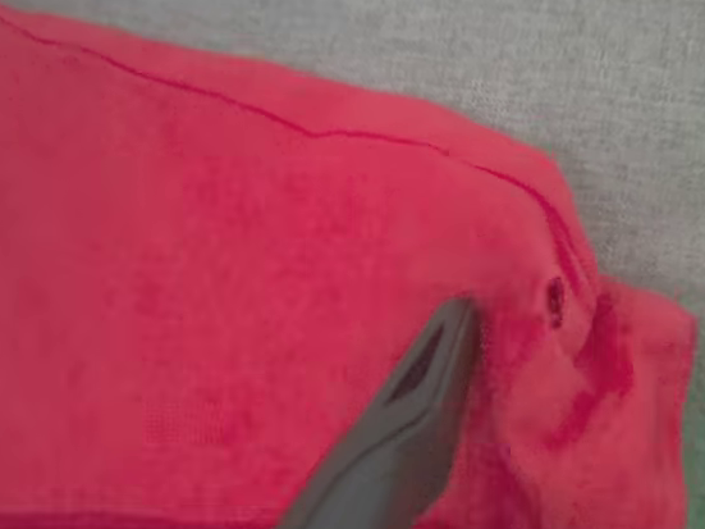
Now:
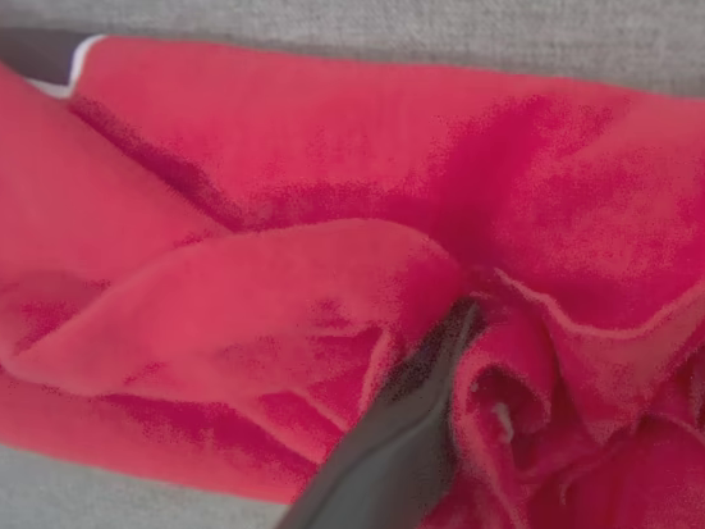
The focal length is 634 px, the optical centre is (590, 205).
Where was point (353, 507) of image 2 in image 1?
on the gripper
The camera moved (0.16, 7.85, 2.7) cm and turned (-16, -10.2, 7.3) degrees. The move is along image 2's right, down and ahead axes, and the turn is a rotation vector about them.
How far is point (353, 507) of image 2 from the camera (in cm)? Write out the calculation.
In image 1: it moves with the camera, so can't triangulate
Depth by eye ≈ 6.7 cm
